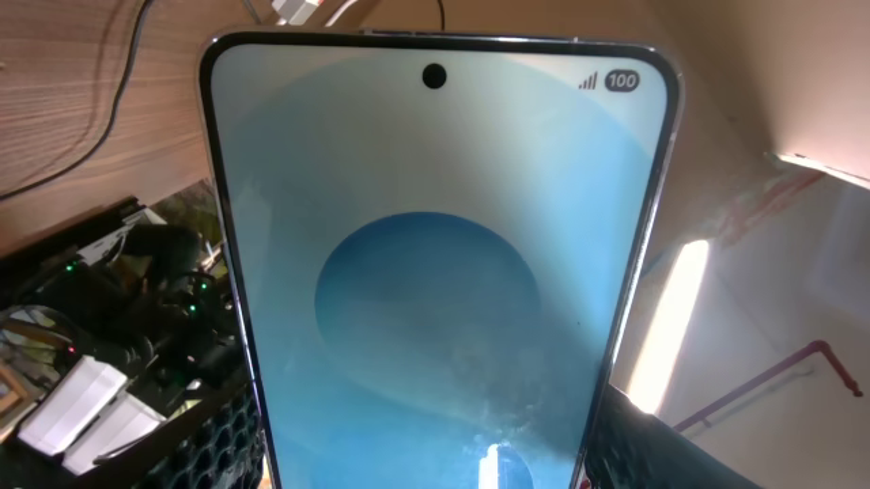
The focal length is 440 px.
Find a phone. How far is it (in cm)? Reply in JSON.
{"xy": [439, 160], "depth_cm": 7.1}
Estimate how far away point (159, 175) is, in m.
0.583
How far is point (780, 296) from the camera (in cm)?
248.6
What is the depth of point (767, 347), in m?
2.441
